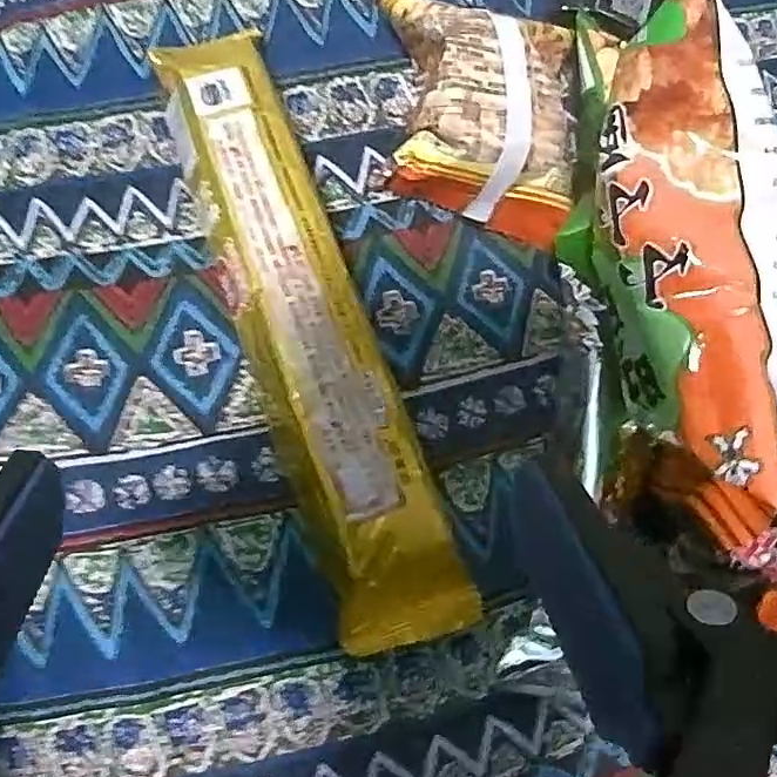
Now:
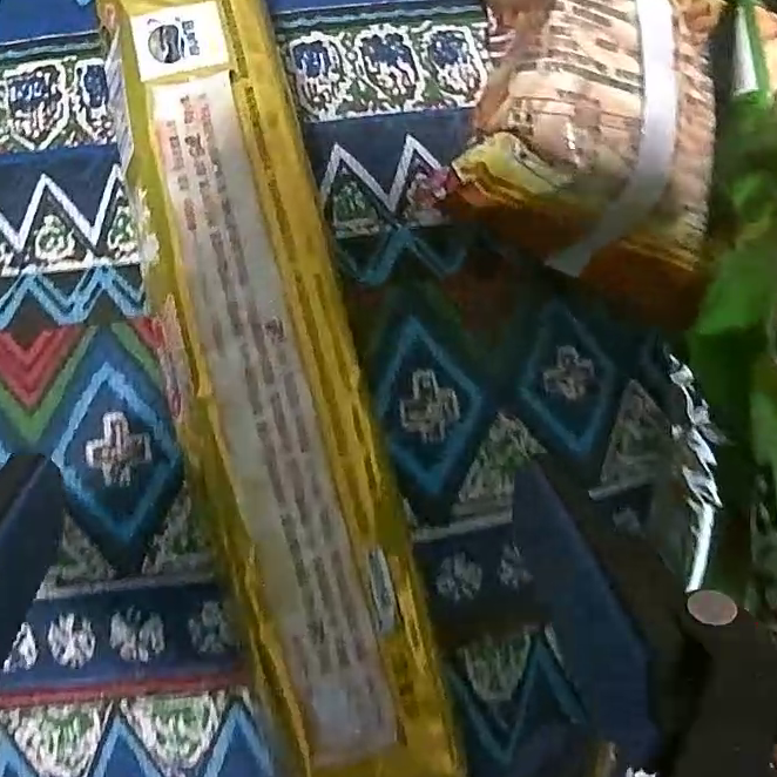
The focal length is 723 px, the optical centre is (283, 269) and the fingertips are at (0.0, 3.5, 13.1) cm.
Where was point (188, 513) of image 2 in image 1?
[246, 389]
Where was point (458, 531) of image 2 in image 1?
[426, 391]
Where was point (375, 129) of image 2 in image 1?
[344, 144]
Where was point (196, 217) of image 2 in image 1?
[240, 194]
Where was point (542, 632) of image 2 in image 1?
[497, 460]
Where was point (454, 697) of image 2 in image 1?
[442, 509]
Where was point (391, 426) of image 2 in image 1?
[373, 327]
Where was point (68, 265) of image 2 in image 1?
[153, 241]
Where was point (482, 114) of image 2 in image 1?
[410, 124]
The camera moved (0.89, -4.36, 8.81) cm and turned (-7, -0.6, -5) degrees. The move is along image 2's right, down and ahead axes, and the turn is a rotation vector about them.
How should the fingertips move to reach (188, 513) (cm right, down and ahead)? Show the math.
Same point in image 1: (246, 389)
Lens distortion: small
With the camera's turn undone = (246, 389) rotated by (7, 0.6, 5) degrees = (248, 296)
Disparity in y = 296 - 513 = -217 px
Pixels from centre = 296 - 269 = 27 px
Depth = (focal length · move down - pixels from centre · move ahead) / disparity = (723 · (-4.36) - 27 · 8.81) / (-217) = (-3152.28 - 237.87) / (-217) = -3390.15 / (-217) = 15.6 cm
Right of the camera ≈ -2.1 cm
Down from the camera ≈ 5.5 cm
From the fingertips = (right, down, depth) - fingertips = (-2.1, 5.5, 15.6) - (0.0, 3.5, 13.1) = (-2.1, 2.0, 2.5) cm
Would the fingertips close on that exact spot? no
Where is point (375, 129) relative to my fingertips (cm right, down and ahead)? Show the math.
Same point in image 1: (344, 144)
Lens distortion: small
With the camera's turn undone = (344, 144) rotated by (7, 0.6, 5) degrees = (368, 57)
Disparity in y = 57 - 129 = -72 px
Pixels from centre = 57 - 269 = -212 px
Depth = (focal length · move down - pixels from centre · move ahead) / disparity = (723 · (-4.36) - (-212) · 8.81) / (-72) = (-3152.28 - (-1867.72)) / (-72) = -1284.56 / (-72) = 17.8 cm
Right of the camera = (x - centre x) · depth / focal length = (375 - 283) · 17.8 / 723 = 2.3 cm
Down from the camera = (y - centre y) · depth / focal length = (129 - 269) · 17.8 / 723 = -3.4 cm
From the fingertips = (right, down, depth) - fingertips = (2.3, -3.4, 17.8) - (0.0, 3.5, 13.1) = (2.3, -6.9, 4.7) cm
Would the fingertips close on that exact spot? no
